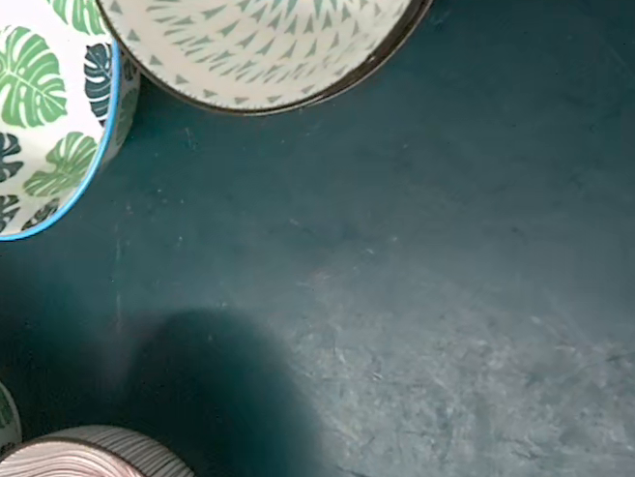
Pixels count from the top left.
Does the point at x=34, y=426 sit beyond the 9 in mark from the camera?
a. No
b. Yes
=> b.
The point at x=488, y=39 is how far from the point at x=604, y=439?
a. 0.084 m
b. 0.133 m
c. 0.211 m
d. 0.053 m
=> b.
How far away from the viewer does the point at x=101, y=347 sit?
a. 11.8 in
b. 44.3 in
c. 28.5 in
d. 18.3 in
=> a.
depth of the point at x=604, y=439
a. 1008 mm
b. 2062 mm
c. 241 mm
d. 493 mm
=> c.
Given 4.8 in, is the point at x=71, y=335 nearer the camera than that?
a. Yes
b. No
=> b.
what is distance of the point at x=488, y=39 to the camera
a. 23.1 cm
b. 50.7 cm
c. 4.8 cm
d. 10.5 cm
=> a.
